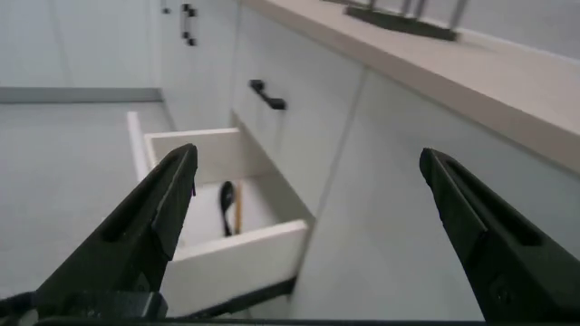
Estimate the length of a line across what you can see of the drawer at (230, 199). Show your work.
Physical size ~ 33.9 cm
Edges: (222, 129), (241, 295)
Size in the image = sqrt((241 - 222)**2 + (295 - 129)**2) = 167 px
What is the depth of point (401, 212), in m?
0.285
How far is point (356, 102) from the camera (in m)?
0.319
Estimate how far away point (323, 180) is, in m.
0.390
